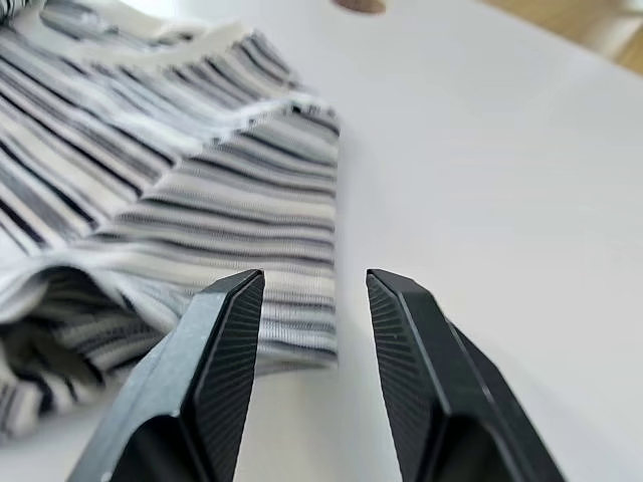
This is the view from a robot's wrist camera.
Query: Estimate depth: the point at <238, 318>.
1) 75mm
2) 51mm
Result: 1) 75mm
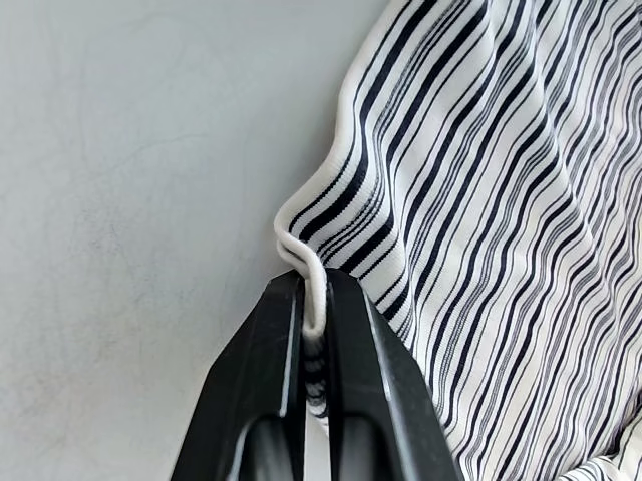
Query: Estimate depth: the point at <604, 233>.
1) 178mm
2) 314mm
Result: 1) 178mm
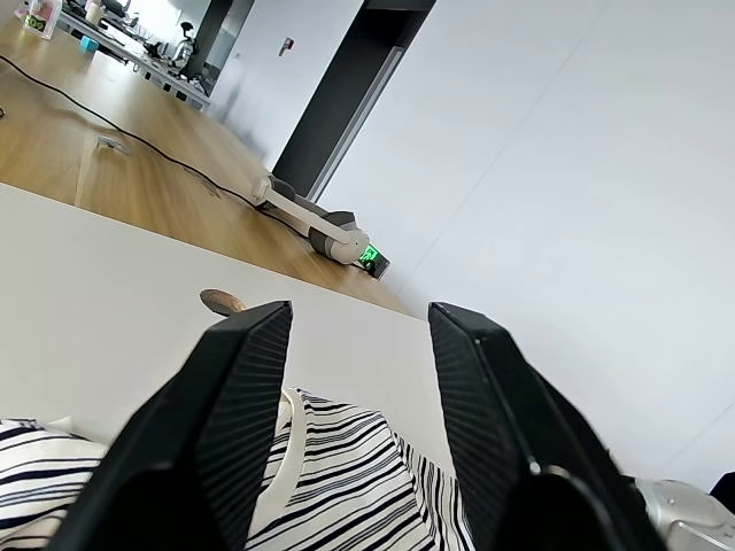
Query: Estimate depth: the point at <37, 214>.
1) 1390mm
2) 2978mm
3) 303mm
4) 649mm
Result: 3) 303mm
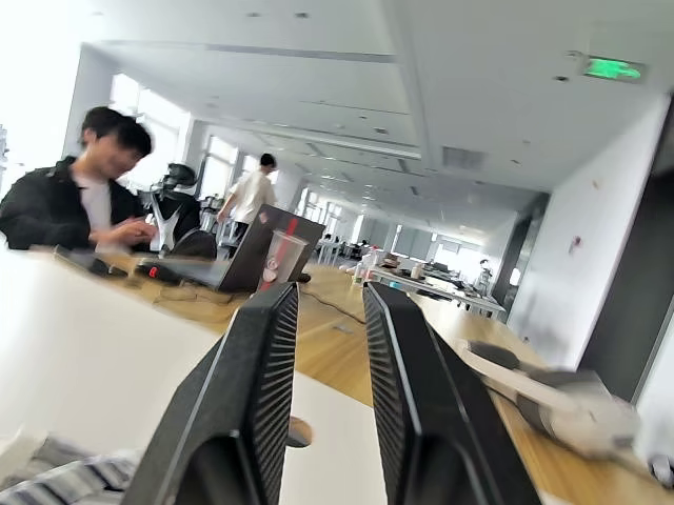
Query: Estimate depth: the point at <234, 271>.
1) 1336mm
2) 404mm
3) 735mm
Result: 3) 735mm
